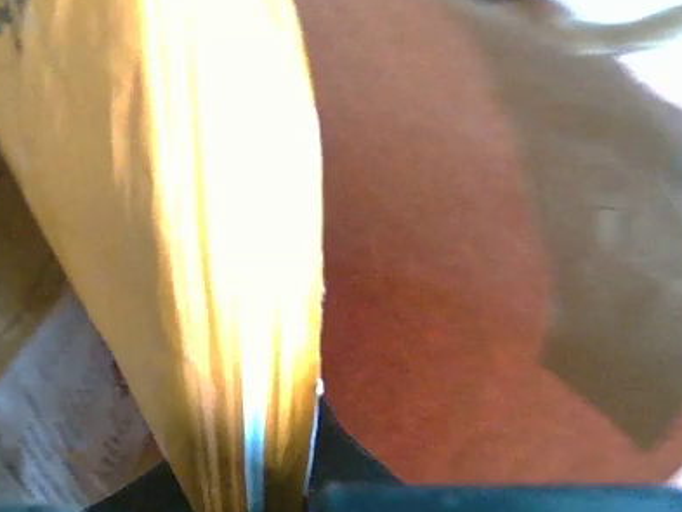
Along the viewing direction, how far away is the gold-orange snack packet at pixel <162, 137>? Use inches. 2.9 inches
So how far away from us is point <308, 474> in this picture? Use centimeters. 8.4 centimeters
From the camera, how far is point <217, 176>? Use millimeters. 77 millimeters
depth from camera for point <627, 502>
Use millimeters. 34 millimeters
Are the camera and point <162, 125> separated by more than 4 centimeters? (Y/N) Y
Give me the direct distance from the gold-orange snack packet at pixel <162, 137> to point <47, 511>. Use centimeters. 4.9 centimeters
